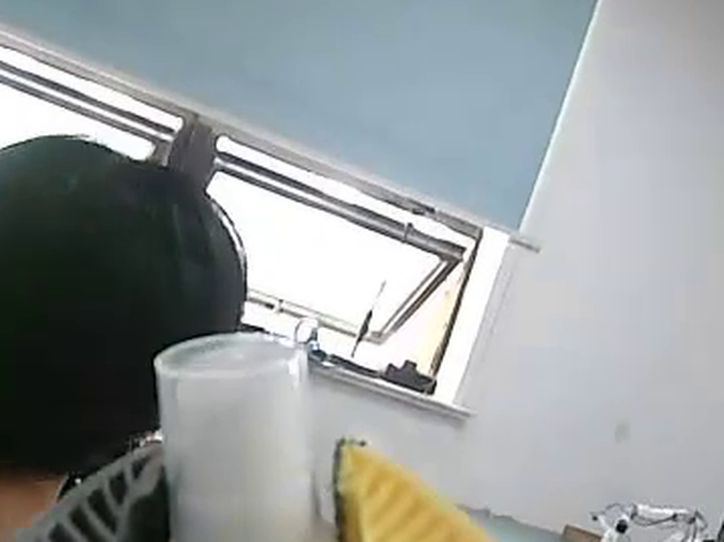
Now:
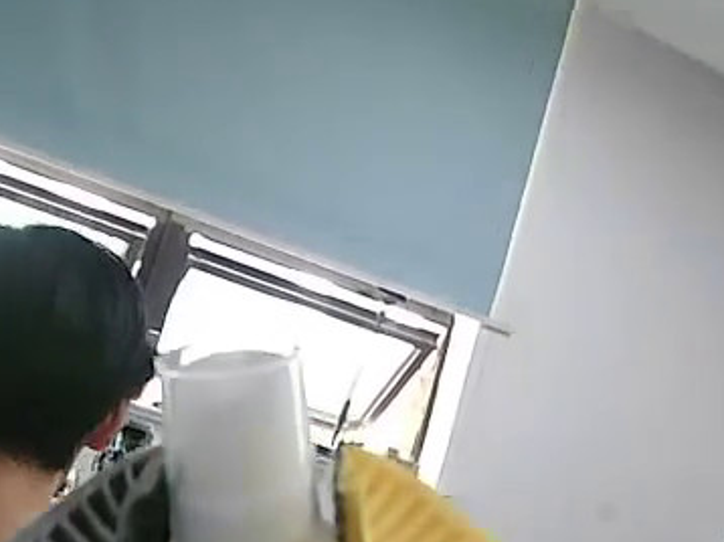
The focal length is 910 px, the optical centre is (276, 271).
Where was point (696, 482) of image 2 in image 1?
[719, 403]
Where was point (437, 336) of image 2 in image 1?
[464, 249]
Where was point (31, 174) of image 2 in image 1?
[60, 73]
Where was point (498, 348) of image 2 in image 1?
[526, 264]
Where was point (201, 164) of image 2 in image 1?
[230, 67]
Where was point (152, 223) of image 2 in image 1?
[179, 125]
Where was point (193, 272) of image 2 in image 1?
[219, 176]
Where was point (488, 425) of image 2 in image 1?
[512, 341]
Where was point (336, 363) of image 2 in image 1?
[360, 273]
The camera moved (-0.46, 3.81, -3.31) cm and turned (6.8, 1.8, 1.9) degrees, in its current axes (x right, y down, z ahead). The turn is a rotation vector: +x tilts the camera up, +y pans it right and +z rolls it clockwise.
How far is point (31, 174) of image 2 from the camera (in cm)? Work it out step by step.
In image 1: (60, 73)
Lens distortion: small
Corrected for the turn = (60, 73) rotated by (-6.8, -1.8, -1.9) degrees = (29, 190)
Shift in y = 190 - 174 = 16 px
Pixels from centre = 190 - 271 = -81 px
Depth = (focal length * move down - pixels from centre * move ahead) / shift = (910 * 3.81 - (-81) * (-3.31)) / 16 = (3467.1 - 268.11) / 16 = 3198.99 / 16 = 199.9 cm
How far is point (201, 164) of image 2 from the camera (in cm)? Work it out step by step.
In image 1: (230, 67)
Lens distortion: small
Corrected for the turn = (230, 67) rotated by (-6.8, -1.8, -1.9) degrees = (198, 180)
Shift in y = 180 - 164 = 16 px
Pixels from centre = 180 - 271 = -91 px
Depth = (focal length * move down - pixels from centre * move ahead) / shift = (910 * 3.81 - (-91) * (-3.31)) / 16 = (3467.1 - 301.21) / 16 = 3165.89 / 16 = 197.9 cm
